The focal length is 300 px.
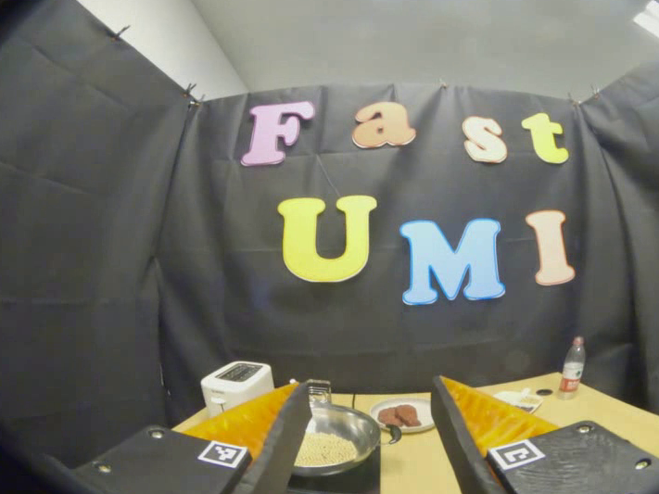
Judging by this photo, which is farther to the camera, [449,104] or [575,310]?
[449,104]

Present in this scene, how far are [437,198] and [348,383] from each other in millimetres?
831

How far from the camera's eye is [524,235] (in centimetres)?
95.1

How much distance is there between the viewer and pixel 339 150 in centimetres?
112.5

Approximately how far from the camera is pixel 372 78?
236.4cm

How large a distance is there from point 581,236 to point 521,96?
2.702 ft

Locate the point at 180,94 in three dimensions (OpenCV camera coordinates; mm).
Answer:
(-821, -883, 1221)

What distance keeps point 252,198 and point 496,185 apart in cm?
95.9

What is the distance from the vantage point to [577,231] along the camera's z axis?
90.3cm

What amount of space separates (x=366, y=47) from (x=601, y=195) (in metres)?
2.26

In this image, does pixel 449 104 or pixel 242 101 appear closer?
pixel 449 104

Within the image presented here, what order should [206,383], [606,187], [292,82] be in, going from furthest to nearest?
1. [292,82]
2. [606,187]
3. [206,383]

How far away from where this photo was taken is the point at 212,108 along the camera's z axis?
126.3 cm

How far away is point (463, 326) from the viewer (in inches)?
36.83

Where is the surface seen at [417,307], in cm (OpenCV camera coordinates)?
(29.9, 23.9, 97.1)

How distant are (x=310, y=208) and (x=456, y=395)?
99.2 centimetres

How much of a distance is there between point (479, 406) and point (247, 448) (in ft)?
0.34

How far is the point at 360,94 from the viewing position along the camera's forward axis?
1.19 meters

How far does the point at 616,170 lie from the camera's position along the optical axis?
2.406 ft

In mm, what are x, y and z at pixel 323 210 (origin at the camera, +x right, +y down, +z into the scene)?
(-25, -149, 1072)

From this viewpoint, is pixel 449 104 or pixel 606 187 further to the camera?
pixel 449 104

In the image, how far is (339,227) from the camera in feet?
3.46

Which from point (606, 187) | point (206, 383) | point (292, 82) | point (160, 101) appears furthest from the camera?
point (292, 82)
